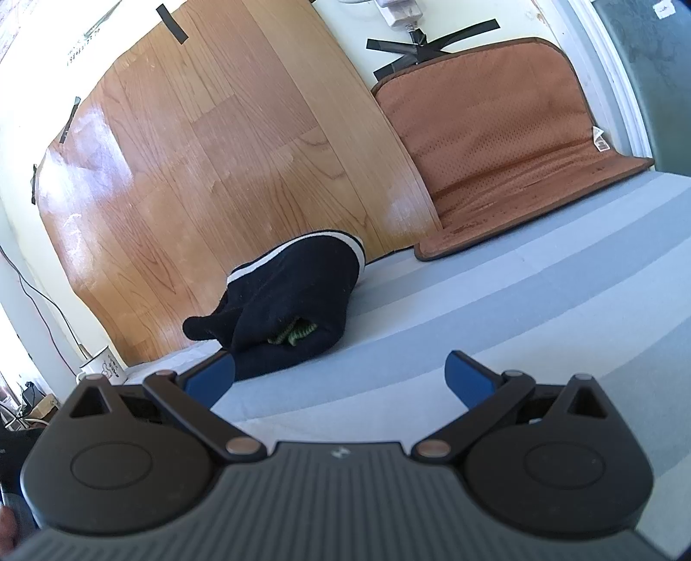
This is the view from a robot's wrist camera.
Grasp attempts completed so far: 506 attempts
### Figure out whether pixel <580, 102> or pixel <188, 180> is nearer the camera.
pixel <580, 102>

### is the camera less than 20 cm away from the brown cushion mat at <510, 143>
no

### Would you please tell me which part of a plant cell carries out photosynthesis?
Photosynthesis takes place in the chloroplasts.

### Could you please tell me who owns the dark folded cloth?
I'm sorry, but the photo can't tell me who owns the cloth.

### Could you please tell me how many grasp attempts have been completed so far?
So far, 506 grasp attempts have been completed.

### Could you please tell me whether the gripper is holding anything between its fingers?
No, it isn't.

### Need depth of pixel <406, 157> from the camera.
35.2 cm

### Tell me if pixel <418, 95> is farther away than pixel <153, 106>.
no

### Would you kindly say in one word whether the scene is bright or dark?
Bright

